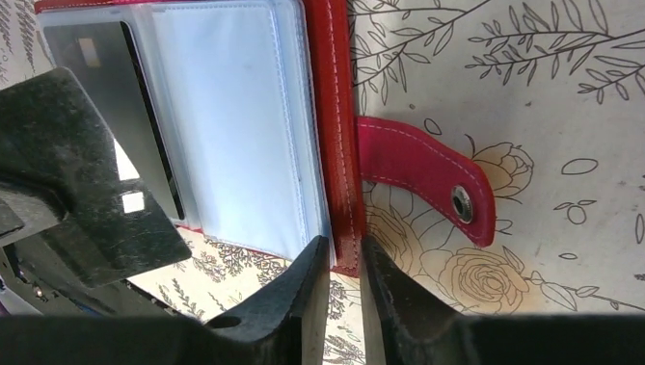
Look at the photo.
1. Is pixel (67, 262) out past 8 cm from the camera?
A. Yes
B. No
A
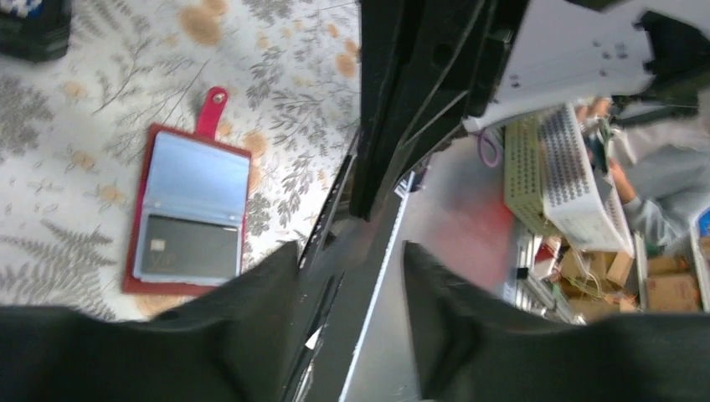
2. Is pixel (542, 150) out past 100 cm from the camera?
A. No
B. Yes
A
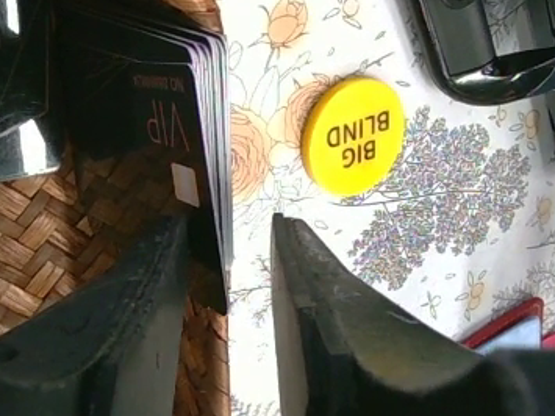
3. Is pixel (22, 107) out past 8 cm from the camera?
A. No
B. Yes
B
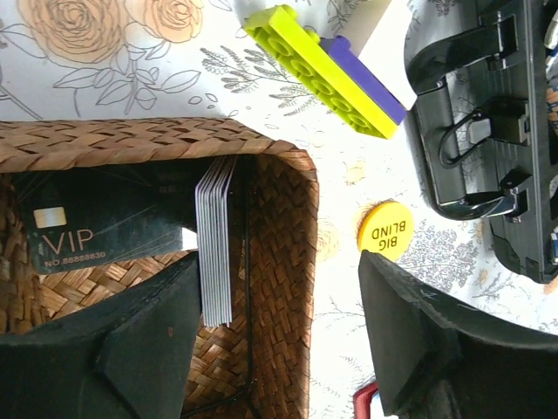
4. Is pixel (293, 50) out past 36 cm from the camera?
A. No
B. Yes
A
